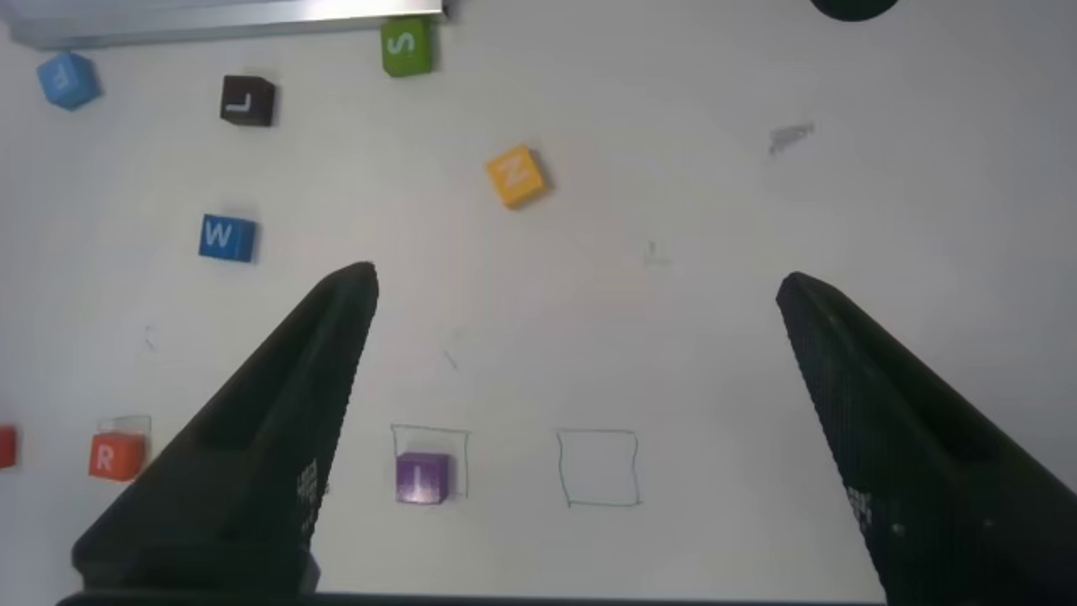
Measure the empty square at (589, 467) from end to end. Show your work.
True span ≈ 4.8 cm
Edges: (559, 467), (635, 467)
Span in pixels = 635 − 559 = 76 px
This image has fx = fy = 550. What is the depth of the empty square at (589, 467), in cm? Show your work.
Distance = focal length × true span / span in pixels = 550 × 4.8 / 76 = 34.7 cm
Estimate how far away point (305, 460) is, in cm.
8.8
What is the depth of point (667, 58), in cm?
33.7
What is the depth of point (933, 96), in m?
0.314
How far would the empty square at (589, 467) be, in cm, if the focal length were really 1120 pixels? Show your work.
Distance = focal length × true span / span in pixels = 1120 × 4.8 / 76 = 70.7 cm
